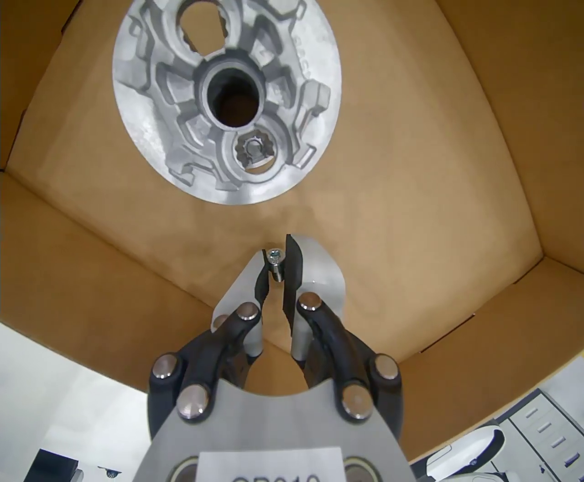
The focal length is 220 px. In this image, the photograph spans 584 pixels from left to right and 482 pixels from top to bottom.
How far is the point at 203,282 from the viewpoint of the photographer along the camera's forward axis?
144mm

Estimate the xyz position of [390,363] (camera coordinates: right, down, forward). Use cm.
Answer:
(3.3, 4.0, 6.9)

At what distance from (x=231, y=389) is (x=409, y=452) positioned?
0.19 metres

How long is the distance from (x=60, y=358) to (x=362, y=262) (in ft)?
0.85

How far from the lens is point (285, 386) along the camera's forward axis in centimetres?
15.5

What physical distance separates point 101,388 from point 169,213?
0.20 meters

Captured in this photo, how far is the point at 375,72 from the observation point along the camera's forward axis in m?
0.10

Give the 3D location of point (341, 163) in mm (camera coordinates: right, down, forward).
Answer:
(31, -42, 121)

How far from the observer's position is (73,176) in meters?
0.11

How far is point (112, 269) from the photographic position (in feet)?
0.39

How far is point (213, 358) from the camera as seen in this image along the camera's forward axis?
0.222ft

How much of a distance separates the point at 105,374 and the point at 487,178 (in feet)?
0.76

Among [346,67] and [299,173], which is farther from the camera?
[346,67]

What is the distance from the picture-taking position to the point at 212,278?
14.3 cm

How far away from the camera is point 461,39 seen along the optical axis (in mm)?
97

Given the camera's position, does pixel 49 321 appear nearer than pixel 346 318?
Yes

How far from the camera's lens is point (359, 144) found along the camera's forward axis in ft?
0.39

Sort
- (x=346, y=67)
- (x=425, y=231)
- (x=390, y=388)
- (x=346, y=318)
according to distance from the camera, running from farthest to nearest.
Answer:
(x=346, y=318), (x=425, y=231), (x=346, y=67), (x=390, y=388)

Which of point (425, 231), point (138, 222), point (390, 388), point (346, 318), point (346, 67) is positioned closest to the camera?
point (390, 388)

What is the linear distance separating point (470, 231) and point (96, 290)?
0.23m

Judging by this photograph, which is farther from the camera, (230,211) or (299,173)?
(230,211)

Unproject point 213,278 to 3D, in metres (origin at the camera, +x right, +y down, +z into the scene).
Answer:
(-0.047, 0.026, 0.143)
